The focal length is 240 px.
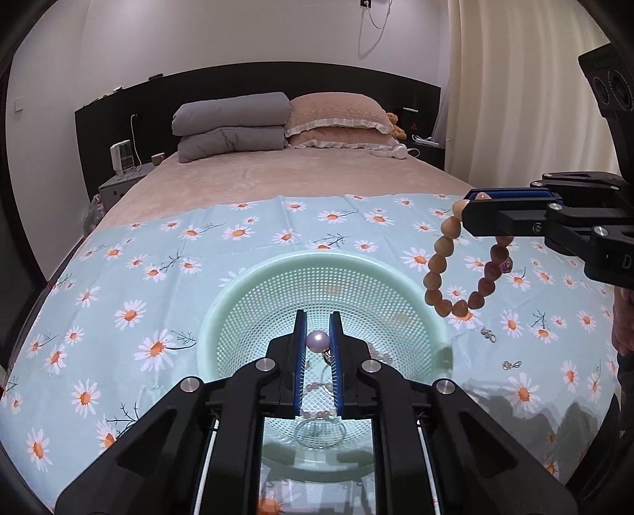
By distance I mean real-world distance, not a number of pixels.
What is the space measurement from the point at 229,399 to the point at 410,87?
2168mm

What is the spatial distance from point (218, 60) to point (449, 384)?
1.878m

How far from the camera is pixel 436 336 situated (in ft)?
0.596

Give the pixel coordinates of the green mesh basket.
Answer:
[253,285]

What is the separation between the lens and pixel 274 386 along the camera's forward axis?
0.072 metres

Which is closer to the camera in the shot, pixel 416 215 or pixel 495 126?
pixel 416 215

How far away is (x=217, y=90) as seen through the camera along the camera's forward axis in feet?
4.019

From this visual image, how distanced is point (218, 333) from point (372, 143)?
1400 millimetres

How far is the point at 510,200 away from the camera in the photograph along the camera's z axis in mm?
83

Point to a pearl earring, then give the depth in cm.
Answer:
(317, 340), 11.8 cm

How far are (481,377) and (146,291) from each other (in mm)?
472

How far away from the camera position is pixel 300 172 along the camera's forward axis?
2.654ft

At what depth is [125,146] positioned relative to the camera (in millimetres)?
1059

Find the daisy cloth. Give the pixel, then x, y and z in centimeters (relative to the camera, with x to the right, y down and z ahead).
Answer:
(131, 317), at (-25.8, 8.2, 26.1)

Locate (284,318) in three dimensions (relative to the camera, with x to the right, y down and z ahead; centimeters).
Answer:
(-3.7, 6.8, 27.0)

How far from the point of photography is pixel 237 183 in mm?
717

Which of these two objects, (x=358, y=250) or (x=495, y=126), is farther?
(x=495, y=126)

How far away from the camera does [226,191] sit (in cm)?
65.8

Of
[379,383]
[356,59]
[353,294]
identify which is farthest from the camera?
[356,59]

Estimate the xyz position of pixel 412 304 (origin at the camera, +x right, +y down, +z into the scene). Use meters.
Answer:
(0.091, 0.045, 0.219)
